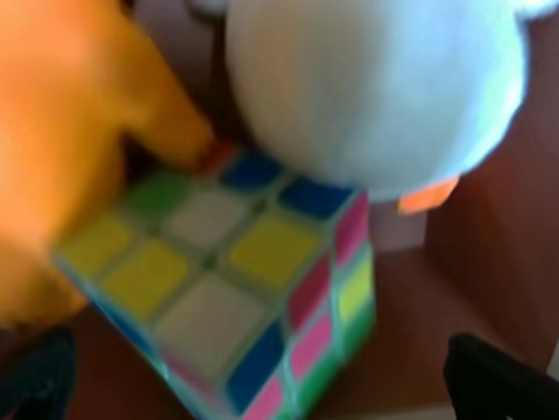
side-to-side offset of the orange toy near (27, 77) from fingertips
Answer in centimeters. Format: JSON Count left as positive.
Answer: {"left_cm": 4.8}
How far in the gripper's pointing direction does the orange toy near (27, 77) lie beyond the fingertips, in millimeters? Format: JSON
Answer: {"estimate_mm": 12}
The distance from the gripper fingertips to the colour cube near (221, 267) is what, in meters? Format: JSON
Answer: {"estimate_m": 0.027}
